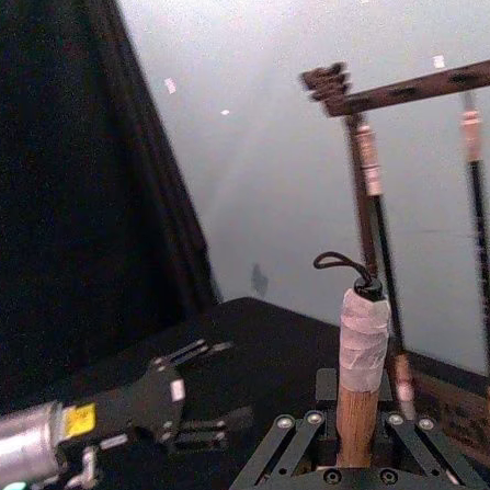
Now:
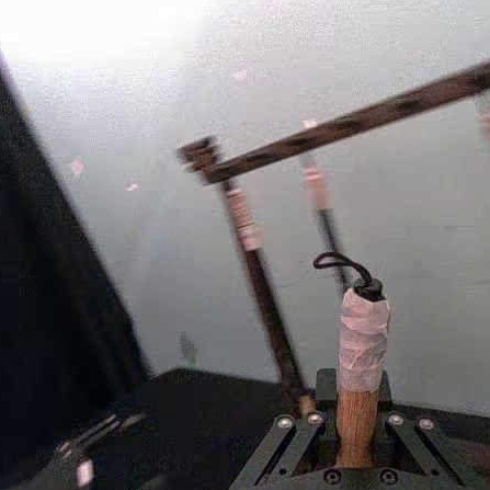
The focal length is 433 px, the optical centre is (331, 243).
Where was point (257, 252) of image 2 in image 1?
[379, 198]
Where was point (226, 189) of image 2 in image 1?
[351, 123]
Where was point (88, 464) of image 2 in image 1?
[179, 382]
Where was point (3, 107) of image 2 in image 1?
[106, 16]
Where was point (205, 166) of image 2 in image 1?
[329, 96]
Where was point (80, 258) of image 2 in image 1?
[165, 177]
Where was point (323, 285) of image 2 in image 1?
[418, 240]
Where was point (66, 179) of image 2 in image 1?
[158, 98]
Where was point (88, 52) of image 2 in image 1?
out of view
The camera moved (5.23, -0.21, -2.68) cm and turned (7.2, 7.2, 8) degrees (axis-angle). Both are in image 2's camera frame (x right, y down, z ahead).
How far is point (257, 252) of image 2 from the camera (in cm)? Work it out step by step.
In image 1: (379, 198)
Lens distortion: small
With the camera's turn undone = (379, 198) rotated by (-7.2, -7.2, -8) degrees = (322, 250)
Parallax in x = 322 - 257 = 65 px
Pixels from centre = 322 - 331 = -9 px
Depth = (focal length * move right - pixels from centre * move ahead) / parallax = (433 * 5.23 - (-9) * (-2.68)) / 65 = (2264.59 - 24.12) / 65 = 2240.47 / 65 = 34.5 cm
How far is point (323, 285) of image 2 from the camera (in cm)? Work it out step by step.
In image 1: (418, 240)
Lens distortion: small
With the camera's turn undone = (418, 240) rotated by (-7.2, -7.2, -8) degrees = (365, 286)
Parallax in x = 365 - 323 = 42 px
Pixels from centre = 365 - 331 = 34 px
Depth = (focal length * move right - pixels from centre * move ahead) / parallax = (433 * 5.23 - 34 * (-2.68)) / 42 = (2264.59 - (-91.12)) / 42 = 2355.71 / 42 = 56.1 cm
